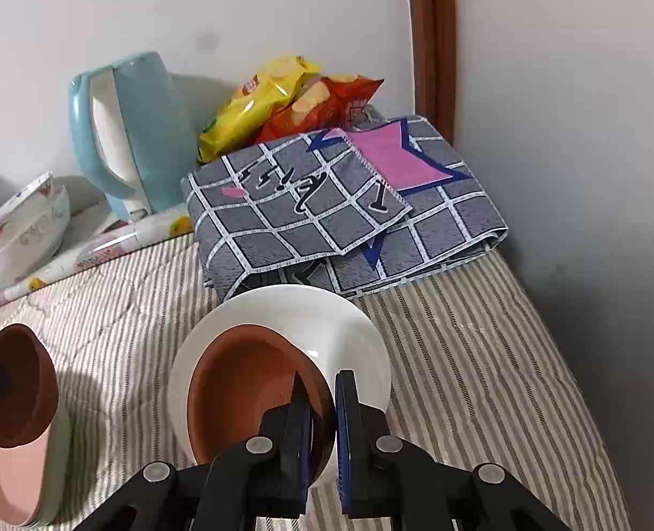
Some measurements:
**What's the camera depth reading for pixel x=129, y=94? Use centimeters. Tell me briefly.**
Looking through the camera, pixel x=129, y=94 is about 27.7 centimeters away.

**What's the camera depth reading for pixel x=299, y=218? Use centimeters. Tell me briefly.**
Looking through the camera, pixel x=299, y=218 is about 28.1 centimeters away.

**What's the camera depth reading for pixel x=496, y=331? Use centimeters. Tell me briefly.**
Looking through the camera, pixel x=496, y=331 is about 22.6 centimeters away.

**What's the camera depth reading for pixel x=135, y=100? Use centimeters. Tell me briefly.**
Looking through the camera, pixel x=135, y=100 is about 28.6 centimeters away.

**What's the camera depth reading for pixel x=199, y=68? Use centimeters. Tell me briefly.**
Looking through the camera, pixel x=199, y=68 is about 39.5 centimeters away.

